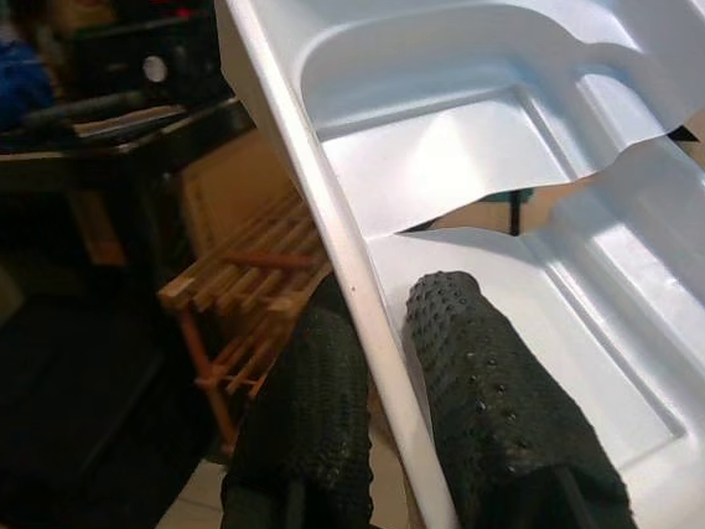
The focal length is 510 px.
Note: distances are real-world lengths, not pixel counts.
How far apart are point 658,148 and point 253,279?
2.274 ft

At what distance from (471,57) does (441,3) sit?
0.070ft

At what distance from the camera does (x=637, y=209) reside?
0.155 meters

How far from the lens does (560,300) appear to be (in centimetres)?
14.7

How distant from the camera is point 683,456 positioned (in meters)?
0.119

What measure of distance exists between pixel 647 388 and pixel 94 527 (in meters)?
0.951

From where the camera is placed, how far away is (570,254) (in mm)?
153

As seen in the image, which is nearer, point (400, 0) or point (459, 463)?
point (459, 463)

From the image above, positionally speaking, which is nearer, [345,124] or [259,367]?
[345,124]

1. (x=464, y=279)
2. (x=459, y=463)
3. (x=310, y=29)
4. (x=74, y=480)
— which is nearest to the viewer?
(x=459, y=463)

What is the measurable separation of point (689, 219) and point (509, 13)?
0.266 ft

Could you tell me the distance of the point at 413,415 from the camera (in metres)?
0.072

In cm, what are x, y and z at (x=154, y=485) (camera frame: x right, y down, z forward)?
(-35.0, 38.9, 89.1)

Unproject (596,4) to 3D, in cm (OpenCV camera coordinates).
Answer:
(7.6, -8.1, 15.5)

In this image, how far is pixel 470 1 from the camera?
0.144m

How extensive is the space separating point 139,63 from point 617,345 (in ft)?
3.400

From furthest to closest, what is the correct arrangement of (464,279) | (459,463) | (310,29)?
1. (310,29)
2. (464,279)
3. (459,463)

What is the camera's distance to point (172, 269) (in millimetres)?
849

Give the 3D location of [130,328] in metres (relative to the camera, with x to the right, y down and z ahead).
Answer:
(-0.415, 0.121, 0.942)

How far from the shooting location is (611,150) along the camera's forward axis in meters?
0.151

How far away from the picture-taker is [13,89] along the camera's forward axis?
2.948ft

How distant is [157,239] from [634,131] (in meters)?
0.779

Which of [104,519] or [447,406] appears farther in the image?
[104,519]
